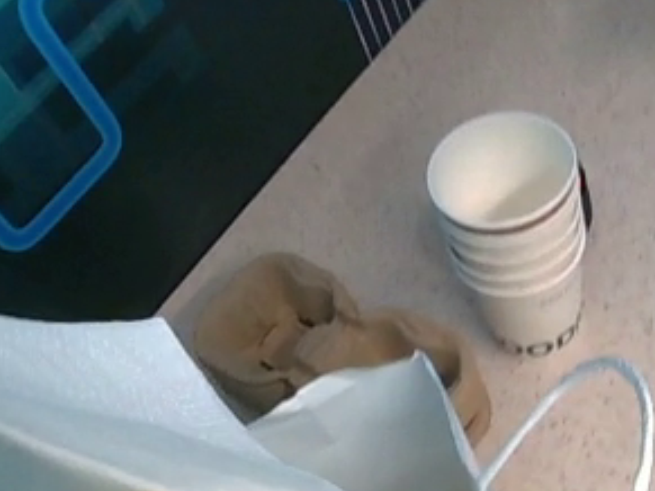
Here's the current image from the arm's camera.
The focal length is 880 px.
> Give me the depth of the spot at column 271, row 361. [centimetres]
About 64.9 cm.
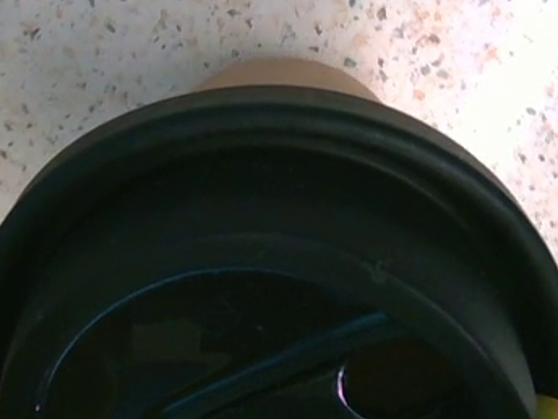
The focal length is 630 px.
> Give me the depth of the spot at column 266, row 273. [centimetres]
About 7.2 cm.
